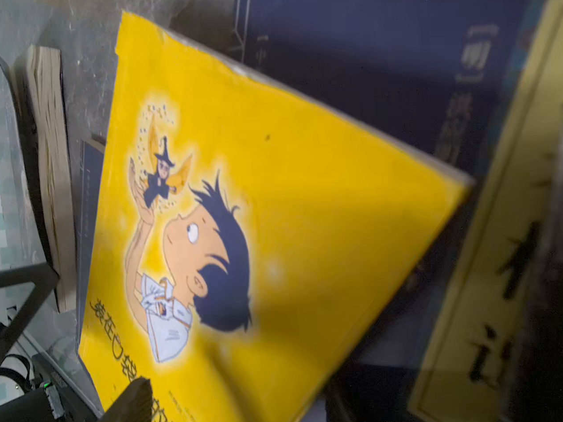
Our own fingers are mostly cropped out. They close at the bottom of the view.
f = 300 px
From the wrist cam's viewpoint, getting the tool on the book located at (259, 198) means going up.
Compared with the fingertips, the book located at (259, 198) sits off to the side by 0.3 inches to the right.
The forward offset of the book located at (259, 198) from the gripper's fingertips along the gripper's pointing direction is 0.6 inches.
